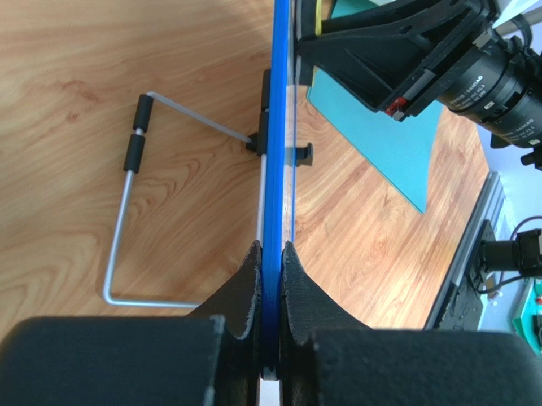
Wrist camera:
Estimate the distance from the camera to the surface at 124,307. 24.6 cm
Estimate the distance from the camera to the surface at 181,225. 28.4 cm
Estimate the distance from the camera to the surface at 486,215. 82.0 cm
